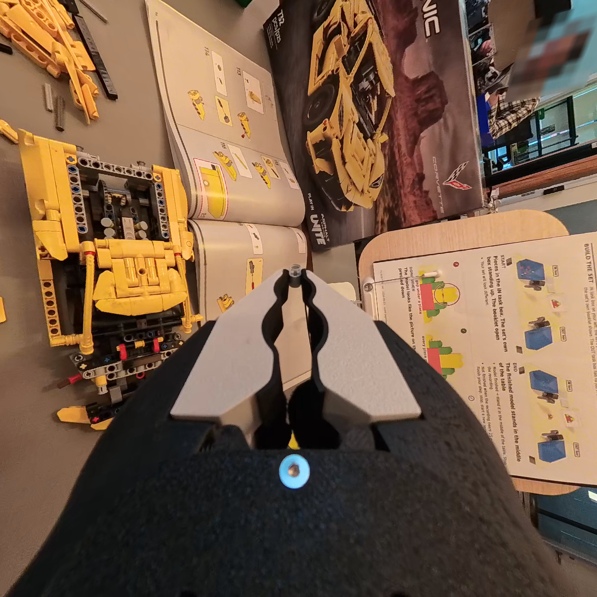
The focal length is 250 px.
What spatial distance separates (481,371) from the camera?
31.7 centimetres

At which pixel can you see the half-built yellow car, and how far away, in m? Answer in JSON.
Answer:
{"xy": [109, 258], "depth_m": 0.197}

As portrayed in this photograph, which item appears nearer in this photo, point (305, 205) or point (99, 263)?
point (99, 263)

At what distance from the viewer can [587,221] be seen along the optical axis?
2462 millimetres

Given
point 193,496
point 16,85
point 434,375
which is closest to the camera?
point 193,496

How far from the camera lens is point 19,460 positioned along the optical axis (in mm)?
200

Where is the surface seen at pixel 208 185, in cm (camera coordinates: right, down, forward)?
(-10.6, -13.3, 29.5)

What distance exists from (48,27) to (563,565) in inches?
207.94

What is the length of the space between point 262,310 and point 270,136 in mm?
417

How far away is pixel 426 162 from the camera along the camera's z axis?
0.327 meters

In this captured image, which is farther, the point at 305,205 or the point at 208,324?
the point at 305,205

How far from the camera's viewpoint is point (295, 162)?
447 mm

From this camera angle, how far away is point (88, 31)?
0.803ft

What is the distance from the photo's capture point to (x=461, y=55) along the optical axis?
0.927 feet

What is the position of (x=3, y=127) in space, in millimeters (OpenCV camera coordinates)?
(-237, -138, 201)

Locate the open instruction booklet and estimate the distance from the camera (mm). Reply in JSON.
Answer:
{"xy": [226, 145], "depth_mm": 341}

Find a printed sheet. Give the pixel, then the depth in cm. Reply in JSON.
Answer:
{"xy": [484, 355], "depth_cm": 31.6}

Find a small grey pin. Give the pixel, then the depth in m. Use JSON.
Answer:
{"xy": [294, 270], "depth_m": 0.136}

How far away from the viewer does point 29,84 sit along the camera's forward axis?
219mm

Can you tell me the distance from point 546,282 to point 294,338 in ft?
1.105

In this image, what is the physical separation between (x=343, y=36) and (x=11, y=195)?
0.433 meters
